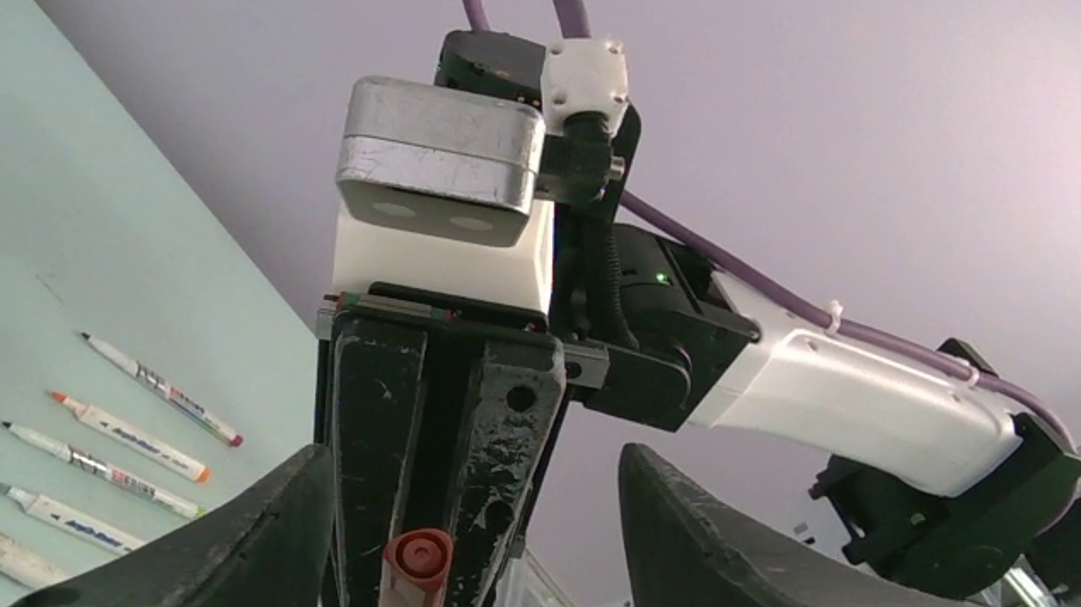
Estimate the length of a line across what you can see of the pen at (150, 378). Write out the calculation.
Physical span: about 13.2 cm
Edges: (83, 332), (241, 442)
Span in pixels = sqrt((241 - 83)^2 + (442 - 332)^2) = 193 px
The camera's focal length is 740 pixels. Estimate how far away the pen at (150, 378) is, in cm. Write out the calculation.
Distance = focal length * physical span / span in pixels = 740 * 13.2 / 193 = 50.6 cm
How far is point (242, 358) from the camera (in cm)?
62.5
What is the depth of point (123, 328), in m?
0.527
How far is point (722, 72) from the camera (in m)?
0.661
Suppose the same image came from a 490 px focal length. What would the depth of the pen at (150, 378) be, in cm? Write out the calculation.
Distance = focal length * physical span / span in pixels = 490 * 13.2 / 193 = 33.5 cm
